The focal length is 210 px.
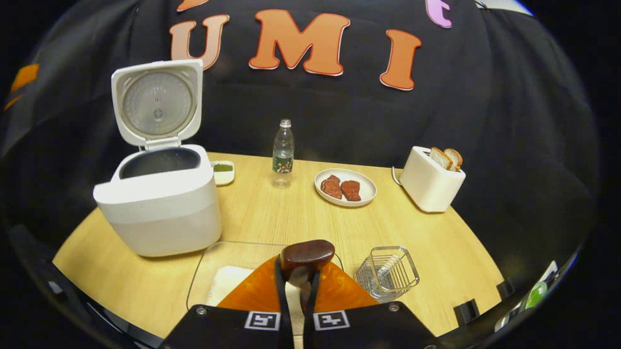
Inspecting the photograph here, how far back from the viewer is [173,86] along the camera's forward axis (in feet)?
1.190

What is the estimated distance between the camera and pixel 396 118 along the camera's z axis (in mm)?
743

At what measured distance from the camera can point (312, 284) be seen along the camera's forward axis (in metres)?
0.097

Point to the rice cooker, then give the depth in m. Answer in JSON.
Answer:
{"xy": [159, 200], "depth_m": 0.226}

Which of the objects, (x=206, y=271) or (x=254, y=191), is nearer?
(x=206, y=271)

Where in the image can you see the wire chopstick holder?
(389,271)

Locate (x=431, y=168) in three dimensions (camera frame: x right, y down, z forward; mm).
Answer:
(350, -16, 510)

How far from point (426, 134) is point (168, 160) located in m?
0.954

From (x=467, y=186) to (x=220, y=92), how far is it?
49.91 inches

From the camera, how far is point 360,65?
25.28 inches

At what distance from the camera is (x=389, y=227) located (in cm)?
47.3

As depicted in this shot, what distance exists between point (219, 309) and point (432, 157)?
64.9cm

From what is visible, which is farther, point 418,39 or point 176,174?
point 418,39

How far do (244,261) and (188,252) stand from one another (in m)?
0.122

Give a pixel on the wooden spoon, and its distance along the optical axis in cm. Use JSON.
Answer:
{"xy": [305, 254], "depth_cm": 11.6}

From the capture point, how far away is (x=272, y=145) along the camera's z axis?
832mm

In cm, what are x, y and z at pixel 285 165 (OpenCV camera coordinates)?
(-7.2, -2.8, 57.9)

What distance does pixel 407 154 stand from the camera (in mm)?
816

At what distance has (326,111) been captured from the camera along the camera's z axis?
745mm

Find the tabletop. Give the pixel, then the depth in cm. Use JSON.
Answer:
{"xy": [293, 223], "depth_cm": 47.3}

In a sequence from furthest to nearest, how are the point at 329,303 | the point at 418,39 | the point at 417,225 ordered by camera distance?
the point at 418,39, the point at 417,225, the point at 329,303
